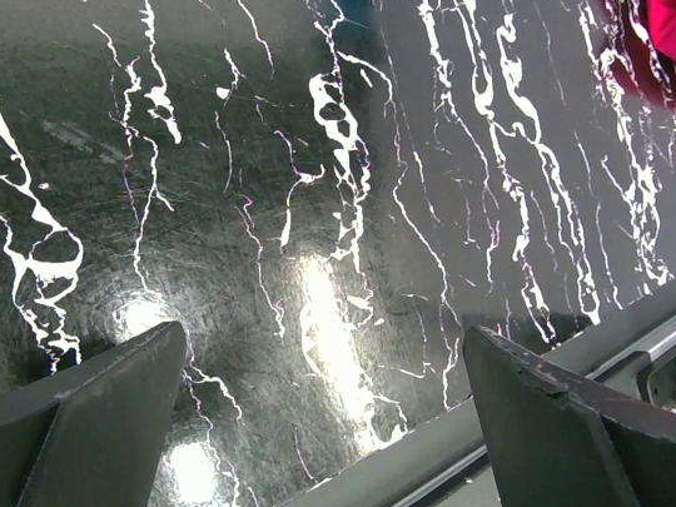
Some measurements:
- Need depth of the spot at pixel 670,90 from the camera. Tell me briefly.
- The spot at pixel 670,90 appears at a camera distance of 499 mm.
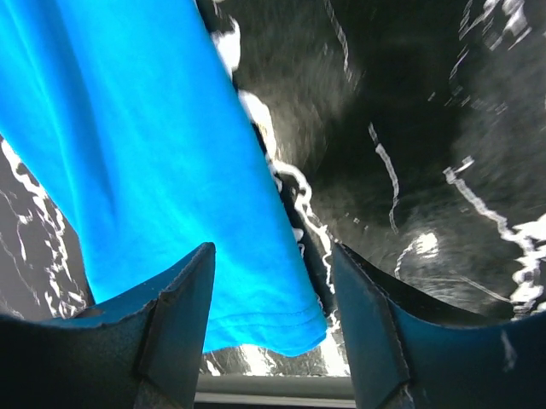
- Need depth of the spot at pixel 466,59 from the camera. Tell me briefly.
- The spot at pixel 466,59 appears at a camera distance of 129 mm.
